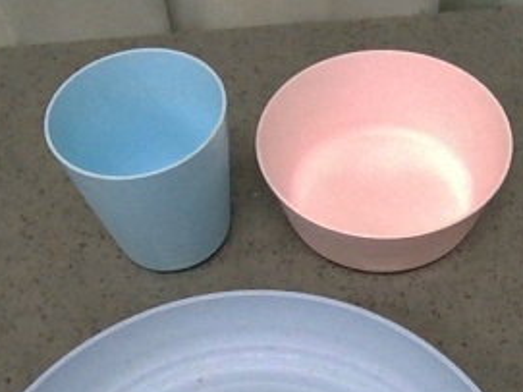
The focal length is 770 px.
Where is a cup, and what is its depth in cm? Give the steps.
Location: (137, 116)
Endpoints: (137, 49), (137, 261)
Apparent span = 261 - 49 = 212 px
Actual span: about 9.5 cm
Distance from the camera = focal length * actual span / apparent span = 770 * 9.5 / 212 = 34.5 cm
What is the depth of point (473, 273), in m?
0.364
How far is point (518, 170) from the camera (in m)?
0.398
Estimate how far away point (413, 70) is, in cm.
38.5
